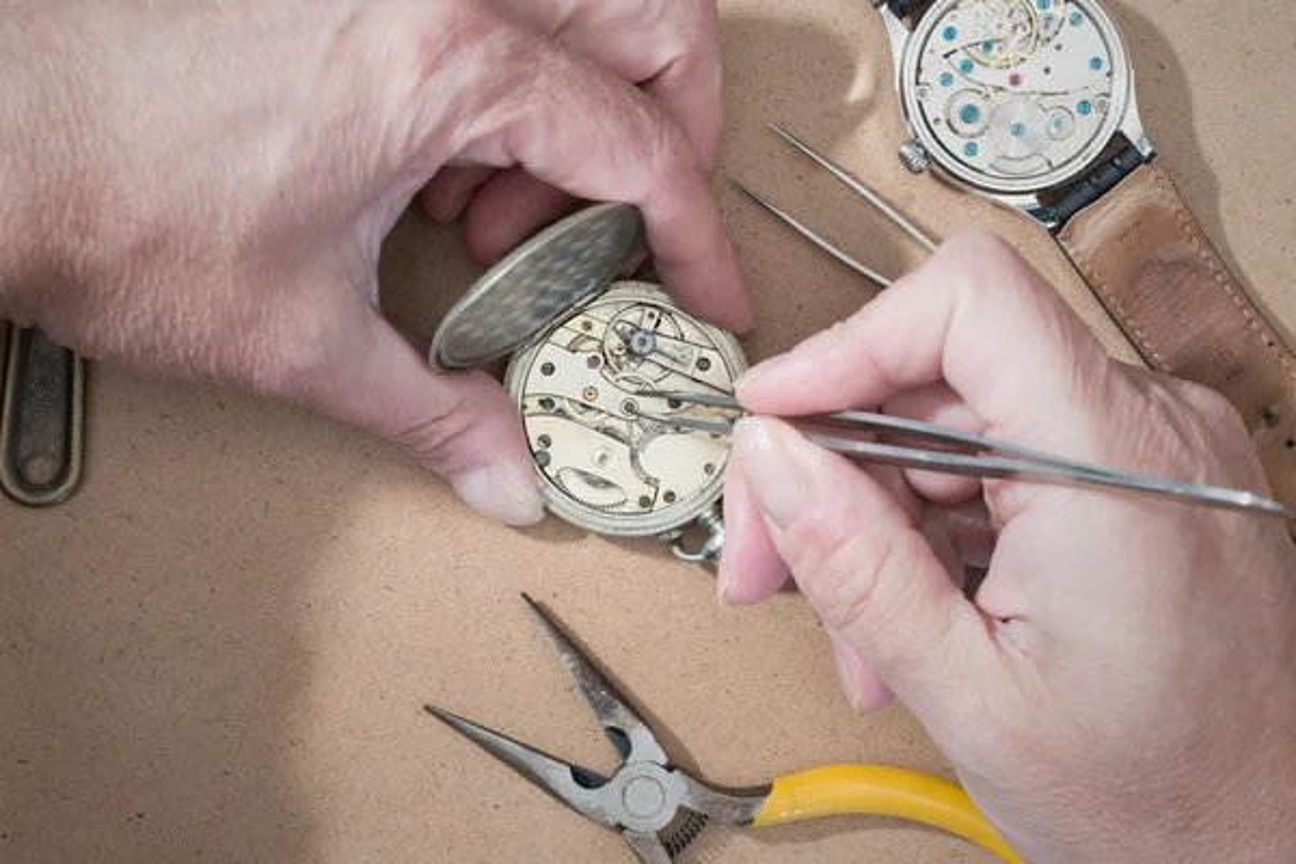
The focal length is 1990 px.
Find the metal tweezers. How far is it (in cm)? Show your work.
Location: (854, 189)
Endpoints: (770, 126), (934, 251)
Size in pixels = √((934 - 770)² + (251 - 126)²) = 206 px
Actual size ≈ 4.1 cm
Distance = focal length × actual size / size in pixels = 1990 × 4.1 / 206 = 39.6 cm
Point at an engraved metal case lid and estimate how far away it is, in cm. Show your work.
Location: (538, 286)
Endpoints: (430, 361), (638, 212)
Size in pixels = √((638 - 430)² + (361 - 212)²) = 256 px
Actual size ≈ 4.6 cm
Distance = focal length × actual size / size in pixels = 1990 × 4.6 / 256 = 35.8 cm
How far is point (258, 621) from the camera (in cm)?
38.6
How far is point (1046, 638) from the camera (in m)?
0.321
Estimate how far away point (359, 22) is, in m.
0.347
